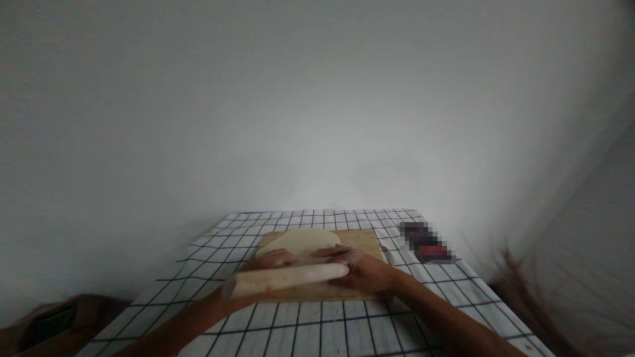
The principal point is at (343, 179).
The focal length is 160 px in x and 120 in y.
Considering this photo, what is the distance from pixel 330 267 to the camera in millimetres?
249

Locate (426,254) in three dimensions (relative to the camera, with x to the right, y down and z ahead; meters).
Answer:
(0.208, 0.248, 0.394)

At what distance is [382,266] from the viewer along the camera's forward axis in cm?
26.4

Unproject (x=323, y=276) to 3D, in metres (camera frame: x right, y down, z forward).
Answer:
(-0.030, 0.189, 0.230)

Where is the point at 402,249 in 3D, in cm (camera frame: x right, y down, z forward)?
(15.2, 24.0, 40.5)

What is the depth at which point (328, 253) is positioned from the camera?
1.031 feet

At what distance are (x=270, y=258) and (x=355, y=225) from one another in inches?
10.73

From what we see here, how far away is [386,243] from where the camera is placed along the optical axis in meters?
0.42

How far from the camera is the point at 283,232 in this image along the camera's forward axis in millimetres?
457

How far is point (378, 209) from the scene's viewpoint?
1.978 ft

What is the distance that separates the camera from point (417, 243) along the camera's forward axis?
43.4cm

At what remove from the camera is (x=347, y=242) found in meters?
0.41

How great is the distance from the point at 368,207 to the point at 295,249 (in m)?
0.32

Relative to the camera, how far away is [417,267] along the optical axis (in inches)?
13.83

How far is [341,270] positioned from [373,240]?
0.607 ft
